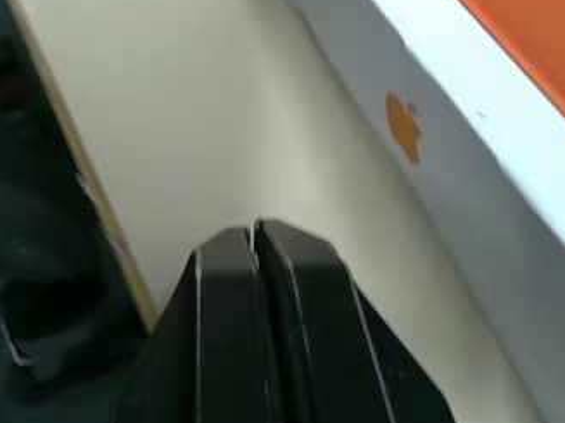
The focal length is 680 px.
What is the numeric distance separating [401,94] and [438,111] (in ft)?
0.03

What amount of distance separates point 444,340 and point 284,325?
0.05 meters

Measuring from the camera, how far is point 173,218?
121 millimetres

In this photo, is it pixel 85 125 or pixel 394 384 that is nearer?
pixel 394 384

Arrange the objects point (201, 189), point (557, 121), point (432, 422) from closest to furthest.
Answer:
point (432, 422)
point (557, 121)
point (201, 189)

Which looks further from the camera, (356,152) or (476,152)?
(356,152)

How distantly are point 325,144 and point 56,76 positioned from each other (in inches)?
2.19

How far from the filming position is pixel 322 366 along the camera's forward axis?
2.52 inches

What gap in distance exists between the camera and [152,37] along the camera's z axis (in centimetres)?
13.6

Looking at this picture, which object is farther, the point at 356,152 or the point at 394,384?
the point at 356,152

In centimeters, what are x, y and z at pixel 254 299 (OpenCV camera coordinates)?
(-0.3, 0.9, 7.2)

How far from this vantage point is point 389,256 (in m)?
0.12

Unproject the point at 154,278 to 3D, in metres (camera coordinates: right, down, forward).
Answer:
(-0.022, 0.012, 0.116)

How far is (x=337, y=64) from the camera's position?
12.8 centimetres

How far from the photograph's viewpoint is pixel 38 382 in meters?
0.72

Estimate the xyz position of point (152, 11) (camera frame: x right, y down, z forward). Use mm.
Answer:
(-27, -42, 138)

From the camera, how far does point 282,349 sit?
0.223 ft

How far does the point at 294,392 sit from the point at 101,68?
9.1 centimetres

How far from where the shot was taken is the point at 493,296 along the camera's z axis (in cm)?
10.8

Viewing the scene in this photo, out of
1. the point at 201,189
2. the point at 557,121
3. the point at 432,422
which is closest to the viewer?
the point at 432,422

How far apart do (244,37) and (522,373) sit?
0.259ft

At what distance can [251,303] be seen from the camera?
0.07m
